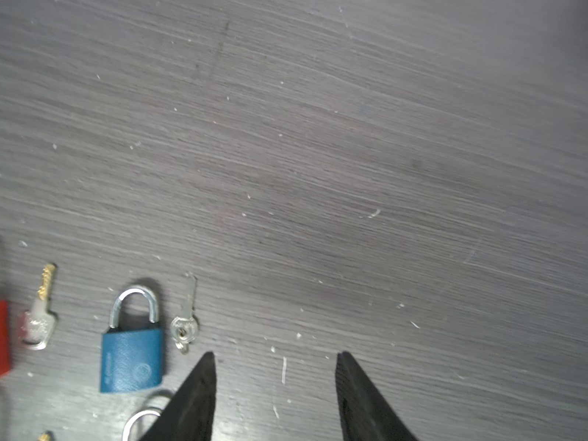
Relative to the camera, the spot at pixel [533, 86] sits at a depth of 273mm.
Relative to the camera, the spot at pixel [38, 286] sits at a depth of 163mm.
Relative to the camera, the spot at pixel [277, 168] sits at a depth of 208mm.
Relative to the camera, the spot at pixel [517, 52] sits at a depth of 277mm.
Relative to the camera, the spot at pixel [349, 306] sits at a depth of 200mm.
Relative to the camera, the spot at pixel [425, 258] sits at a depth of 219mm.
